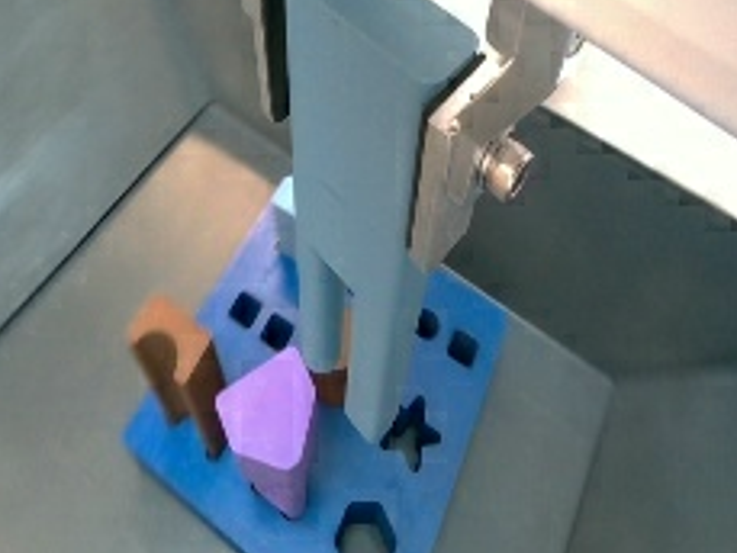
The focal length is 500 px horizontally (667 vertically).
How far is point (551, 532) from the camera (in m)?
0.397
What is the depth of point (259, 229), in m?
0.459
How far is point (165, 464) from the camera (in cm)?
36.9
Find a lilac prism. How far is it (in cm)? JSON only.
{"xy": [268, 416], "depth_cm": 28.0}
